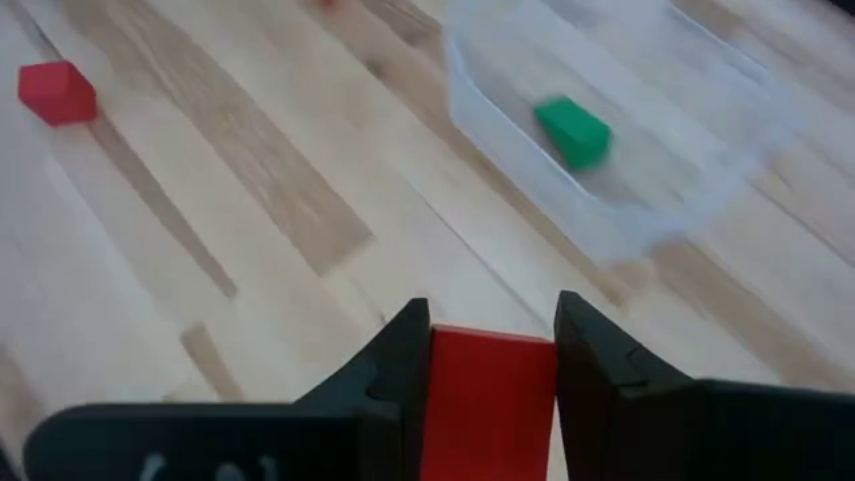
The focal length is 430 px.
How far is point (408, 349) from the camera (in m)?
0.074
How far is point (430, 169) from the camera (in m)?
0.320
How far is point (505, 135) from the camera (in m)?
0.338
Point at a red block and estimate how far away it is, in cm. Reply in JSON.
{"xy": [490, 392], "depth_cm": 8.9}
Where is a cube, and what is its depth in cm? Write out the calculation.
Position in the image: (577, 132)
Edges: (555, 97), (599, 163)
Size in the image = √((599 − 555)² + (163 − 97)²) = 79 px
True size ≈ 6.1 cm
Distance from the camera = focal length × true size ÷ size in the image = 430 × 6.1 ÷ 79 = 33.2 cm
